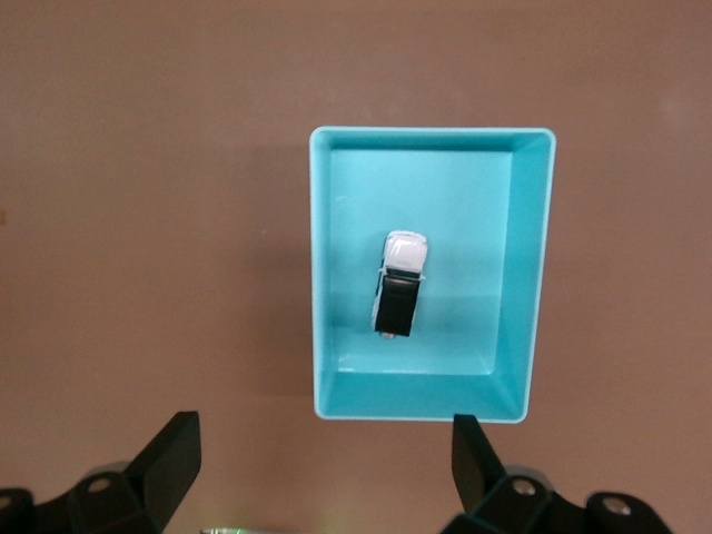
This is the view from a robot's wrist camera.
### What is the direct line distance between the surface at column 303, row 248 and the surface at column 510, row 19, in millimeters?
359 mm

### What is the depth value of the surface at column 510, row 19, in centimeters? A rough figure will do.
48 cm

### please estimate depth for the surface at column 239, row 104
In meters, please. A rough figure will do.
0.51 m

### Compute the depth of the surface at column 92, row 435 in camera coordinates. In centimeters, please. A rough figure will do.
62 cm

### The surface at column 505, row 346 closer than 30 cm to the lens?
nope

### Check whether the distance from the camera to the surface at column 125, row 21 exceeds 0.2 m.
yep

